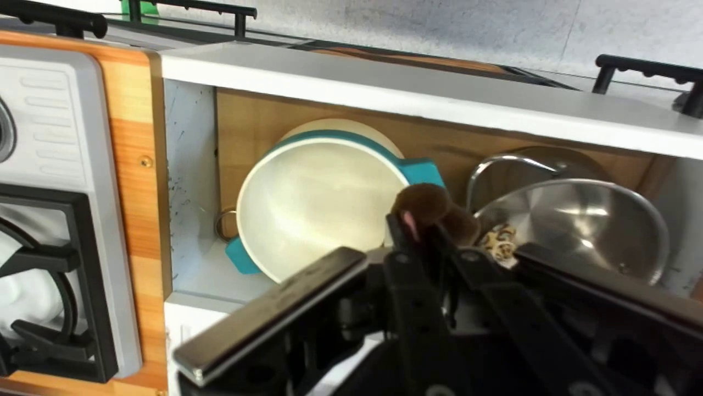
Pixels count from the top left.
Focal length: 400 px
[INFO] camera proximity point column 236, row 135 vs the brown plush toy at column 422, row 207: the brown plush toy at column 422, row 207
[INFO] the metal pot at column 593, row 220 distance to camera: 10.8 inches
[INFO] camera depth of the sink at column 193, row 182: 11.4 inches
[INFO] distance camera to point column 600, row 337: 4.1 inches
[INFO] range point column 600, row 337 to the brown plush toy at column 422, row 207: 3.1 inches
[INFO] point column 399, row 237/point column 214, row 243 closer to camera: point column 399, row 237
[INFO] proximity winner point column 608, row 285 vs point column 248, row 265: point column 608, row 285
